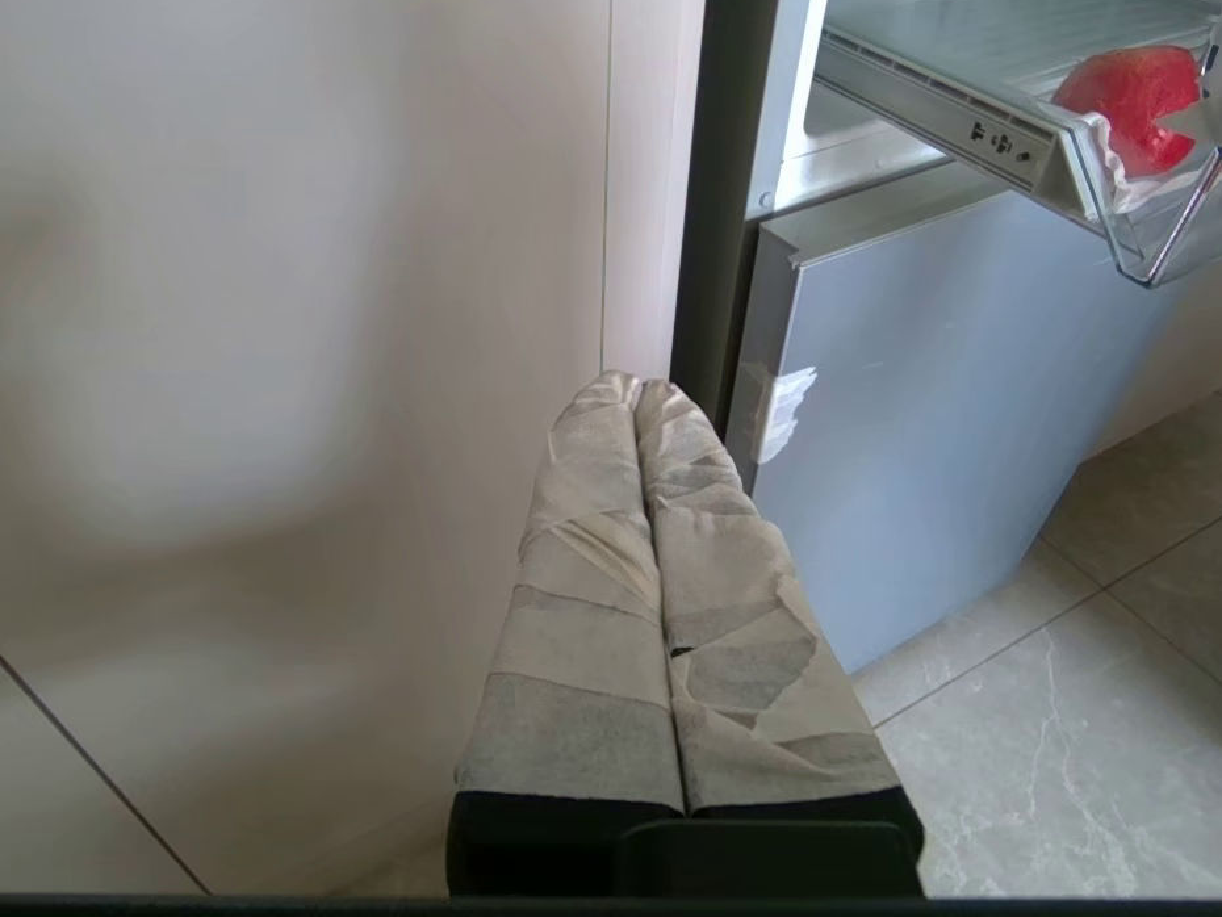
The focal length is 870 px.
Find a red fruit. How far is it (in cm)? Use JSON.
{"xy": [1131, 84], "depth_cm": 47.1}
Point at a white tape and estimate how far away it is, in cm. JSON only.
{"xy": [770, 428], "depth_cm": 67.9}
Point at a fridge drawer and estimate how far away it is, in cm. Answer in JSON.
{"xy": [928, 71], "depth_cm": 52.8}
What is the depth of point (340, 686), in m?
0.780
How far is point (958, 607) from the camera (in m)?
1.221
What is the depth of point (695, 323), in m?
0.703
